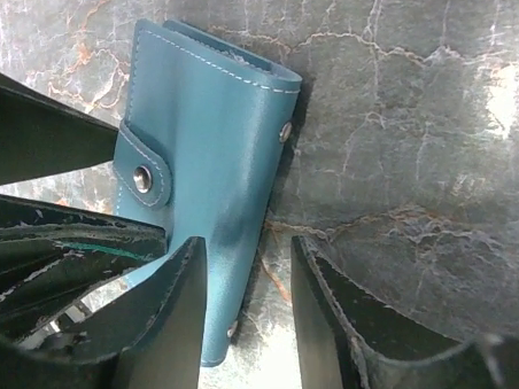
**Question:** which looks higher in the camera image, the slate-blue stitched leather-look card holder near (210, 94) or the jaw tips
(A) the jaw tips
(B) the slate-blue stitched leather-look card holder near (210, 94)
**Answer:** B

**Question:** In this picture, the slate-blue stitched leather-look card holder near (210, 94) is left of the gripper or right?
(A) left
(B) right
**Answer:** A

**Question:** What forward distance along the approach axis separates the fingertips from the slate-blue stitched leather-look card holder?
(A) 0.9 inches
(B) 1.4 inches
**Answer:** B

